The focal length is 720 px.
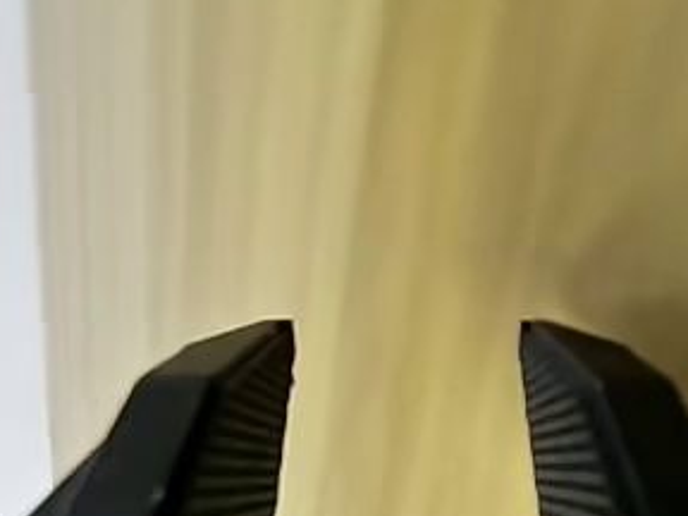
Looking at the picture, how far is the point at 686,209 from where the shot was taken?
0.098m

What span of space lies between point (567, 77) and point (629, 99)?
0.012 metres

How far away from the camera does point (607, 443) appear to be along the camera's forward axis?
0.066m

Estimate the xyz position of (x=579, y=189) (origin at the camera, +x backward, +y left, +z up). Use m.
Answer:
(-0.111, -0.037, 0.011)

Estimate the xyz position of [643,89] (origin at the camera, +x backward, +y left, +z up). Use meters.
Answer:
(-0.101, -0.043, 0.024)

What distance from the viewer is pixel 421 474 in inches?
6.22

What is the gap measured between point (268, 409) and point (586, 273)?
0.056m

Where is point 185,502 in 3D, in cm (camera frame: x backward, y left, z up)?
(-6.3, 1.3, -2.1)

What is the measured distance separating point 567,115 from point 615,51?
12 mm

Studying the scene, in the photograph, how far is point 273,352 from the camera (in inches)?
3.48

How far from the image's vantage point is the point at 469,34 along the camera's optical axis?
12.8cm

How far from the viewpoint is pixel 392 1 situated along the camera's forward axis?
0.145 meters

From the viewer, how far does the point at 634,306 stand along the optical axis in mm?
106

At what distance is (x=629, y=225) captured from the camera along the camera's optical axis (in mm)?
105

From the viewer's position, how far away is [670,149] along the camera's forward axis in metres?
0.099
